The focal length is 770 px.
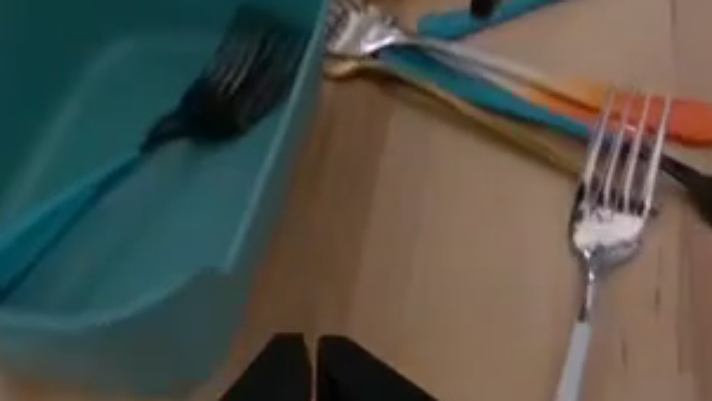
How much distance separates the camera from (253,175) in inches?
12.32

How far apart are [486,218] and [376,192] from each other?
44mm

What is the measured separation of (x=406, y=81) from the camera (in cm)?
34.0

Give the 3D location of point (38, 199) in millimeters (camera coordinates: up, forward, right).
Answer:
(1, 314, -136)

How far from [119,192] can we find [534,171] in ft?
0.552

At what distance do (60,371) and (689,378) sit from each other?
203 millimetres

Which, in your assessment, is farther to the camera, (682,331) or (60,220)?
(60,220)

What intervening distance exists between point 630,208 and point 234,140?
0.157 meters

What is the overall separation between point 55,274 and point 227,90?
108 mm

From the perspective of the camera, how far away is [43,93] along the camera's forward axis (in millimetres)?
338

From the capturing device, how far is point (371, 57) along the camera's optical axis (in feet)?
1.147

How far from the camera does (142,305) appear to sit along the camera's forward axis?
19.1cm

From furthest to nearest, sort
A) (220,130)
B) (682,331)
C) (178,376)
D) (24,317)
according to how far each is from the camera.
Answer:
1. (220,130)
2. (682,331)
3. (178,376)
4. (24,317)

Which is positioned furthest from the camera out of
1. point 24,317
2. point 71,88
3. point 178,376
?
point 71,88

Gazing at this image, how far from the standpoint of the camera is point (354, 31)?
0.359m

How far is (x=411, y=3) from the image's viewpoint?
0.375 m

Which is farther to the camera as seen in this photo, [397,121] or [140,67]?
[140,67]

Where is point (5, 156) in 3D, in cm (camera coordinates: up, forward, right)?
(1.9, 31.5, -15.2)

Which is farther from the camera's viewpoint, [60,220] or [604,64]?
[604,64]

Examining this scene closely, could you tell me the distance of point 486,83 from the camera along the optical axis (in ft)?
1.097

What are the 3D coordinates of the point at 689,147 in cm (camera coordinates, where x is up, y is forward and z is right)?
(2.0, 31.1, 12.5)

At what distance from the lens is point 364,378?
0.089m

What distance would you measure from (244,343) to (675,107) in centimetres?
19.2
